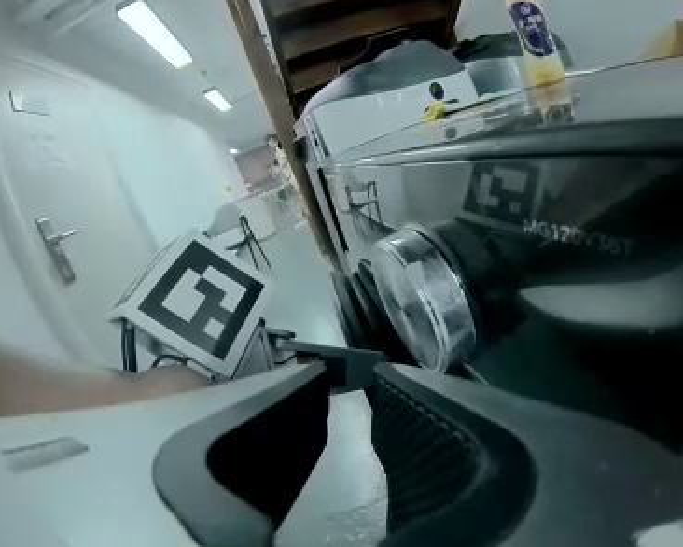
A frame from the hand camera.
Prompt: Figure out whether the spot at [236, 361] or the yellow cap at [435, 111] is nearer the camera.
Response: The spot at [236, 361]

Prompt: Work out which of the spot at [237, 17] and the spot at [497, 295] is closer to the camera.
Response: The spot at [497, 295]

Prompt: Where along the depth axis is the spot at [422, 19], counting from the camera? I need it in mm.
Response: ~1214 mm

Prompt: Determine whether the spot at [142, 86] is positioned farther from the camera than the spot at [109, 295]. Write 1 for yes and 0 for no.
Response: 1

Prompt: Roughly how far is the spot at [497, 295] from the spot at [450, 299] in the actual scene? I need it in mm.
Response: ~16 mm

